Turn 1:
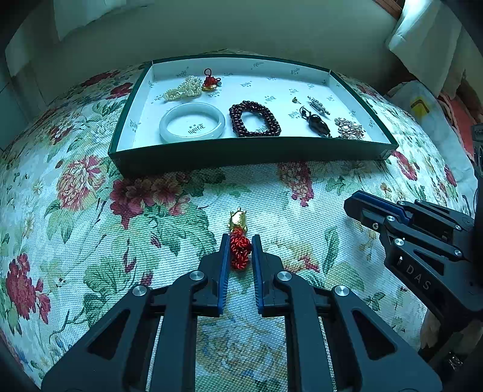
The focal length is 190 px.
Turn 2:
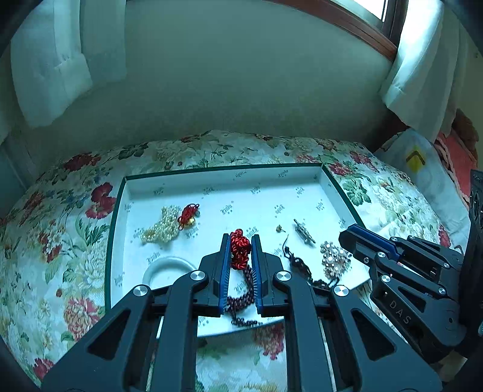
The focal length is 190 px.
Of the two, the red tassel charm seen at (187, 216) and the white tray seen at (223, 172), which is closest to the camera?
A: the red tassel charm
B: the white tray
A

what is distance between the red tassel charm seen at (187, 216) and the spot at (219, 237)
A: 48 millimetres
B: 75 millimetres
A

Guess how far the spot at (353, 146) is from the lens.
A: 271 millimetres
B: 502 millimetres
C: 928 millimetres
B

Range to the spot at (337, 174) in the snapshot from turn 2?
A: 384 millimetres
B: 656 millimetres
A

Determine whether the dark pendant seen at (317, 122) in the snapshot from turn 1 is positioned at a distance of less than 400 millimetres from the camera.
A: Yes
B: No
A

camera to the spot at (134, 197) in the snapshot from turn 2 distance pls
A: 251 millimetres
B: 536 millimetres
A

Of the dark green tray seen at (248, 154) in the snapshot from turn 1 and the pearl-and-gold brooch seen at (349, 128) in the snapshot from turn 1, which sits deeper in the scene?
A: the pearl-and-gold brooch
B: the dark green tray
A

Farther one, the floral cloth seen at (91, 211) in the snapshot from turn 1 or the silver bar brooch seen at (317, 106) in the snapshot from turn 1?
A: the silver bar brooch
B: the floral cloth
A

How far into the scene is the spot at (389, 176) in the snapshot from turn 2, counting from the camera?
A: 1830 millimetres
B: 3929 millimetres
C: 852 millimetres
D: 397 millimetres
D

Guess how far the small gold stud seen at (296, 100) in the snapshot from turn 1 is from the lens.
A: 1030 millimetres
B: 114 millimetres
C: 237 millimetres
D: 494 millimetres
C

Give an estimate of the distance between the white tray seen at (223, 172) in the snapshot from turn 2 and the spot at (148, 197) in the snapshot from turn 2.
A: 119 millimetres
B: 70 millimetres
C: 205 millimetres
A

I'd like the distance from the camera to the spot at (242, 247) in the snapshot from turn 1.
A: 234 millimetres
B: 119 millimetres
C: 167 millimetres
B

